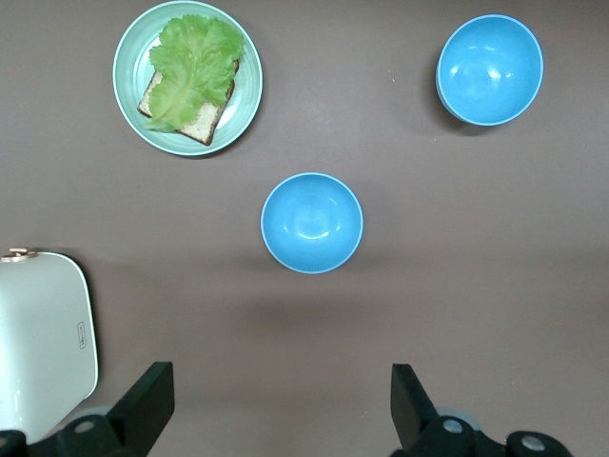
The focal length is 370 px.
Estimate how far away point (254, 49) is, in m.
0.500
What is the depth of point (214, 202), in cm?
54.6
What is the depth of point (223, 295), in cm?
56.3
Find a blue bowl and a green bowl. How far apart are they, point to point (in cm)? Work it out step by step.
Blue bowl: at (489, 73), depth ≈ 51.2 cm
Green bowl: at (131, 70), depth ≈ 51.3 cm
Gap in the image plane ≈ 50.1 cm
Depth gap = 51.3 - 51.2 = 0.1 cm
Total distance = √(gap in the image plane² + depth gap²) = √(50.1² + 0.1²) = 50.1 cm
